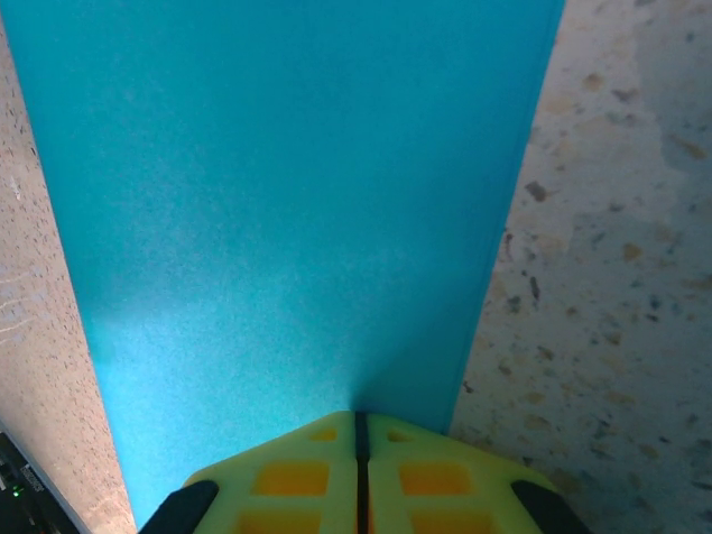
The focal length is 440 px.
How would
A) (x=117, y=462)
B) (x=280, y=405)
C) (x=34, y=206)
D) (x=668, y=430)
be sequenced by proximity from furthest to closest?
1. (x=117, y=462)
2. (x=34, y=206)
3. (x=280, y=405)
4. (x=668, y=430)

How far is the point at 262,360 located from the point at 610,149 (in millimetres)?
81

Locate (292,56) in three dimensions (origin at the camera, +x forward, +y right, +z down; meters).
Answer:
(0.071, -0.010, -0.034)

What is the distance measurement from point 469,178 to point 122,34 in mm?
87

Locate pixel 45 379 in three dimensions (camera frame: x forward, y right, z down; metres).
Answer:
(0.273, -0.195, 0.071)

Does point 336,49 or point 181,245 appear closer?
point 336,49

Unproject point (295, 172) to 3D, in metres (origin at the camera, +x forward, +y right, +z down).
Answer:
(0.078, -0.011, -0.017)

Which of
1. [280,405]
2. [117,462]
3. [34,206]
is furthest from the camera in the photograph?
[117,462]

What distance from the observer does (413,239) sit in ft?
0.225

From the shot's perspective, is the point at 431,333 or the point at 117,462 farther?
the point at 117,462

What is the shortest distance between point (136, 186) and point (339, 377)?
7.5cm

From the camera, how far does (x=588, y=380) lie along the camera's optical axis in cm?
6.0

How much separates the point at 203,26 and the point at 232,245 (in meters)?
0.042

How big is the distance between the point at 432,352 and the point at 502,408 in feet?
0.047

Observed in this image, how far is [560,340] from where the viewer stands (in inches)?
2.41

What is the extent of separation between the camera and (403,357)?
0.255 feet

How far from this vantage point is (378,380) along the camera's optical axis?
83 mm

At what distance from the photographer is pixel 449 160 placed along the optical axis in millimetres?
61

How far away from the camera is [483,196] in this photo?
0.199 feet

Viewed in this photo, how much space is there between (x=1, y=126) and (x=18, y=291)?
0.108 meters

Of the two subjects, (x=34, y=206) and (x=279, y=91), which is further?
(x=34, y=206)

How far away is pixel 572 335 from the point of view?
0.197ft

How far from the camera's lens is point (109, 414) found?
0.624 feet
